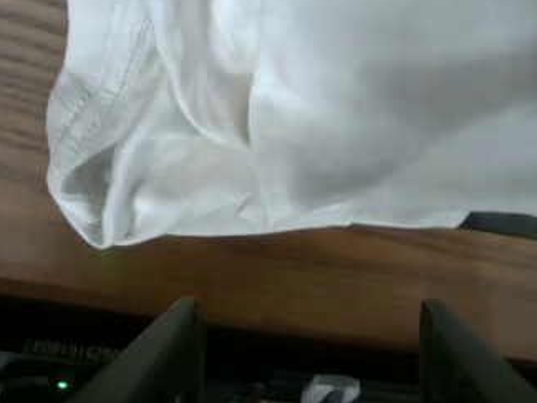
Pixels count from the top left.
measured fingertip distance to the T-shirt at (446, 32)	2.9 in
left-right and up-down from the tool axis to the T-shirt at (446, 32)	right: 1.3 in / up: 1.5 in
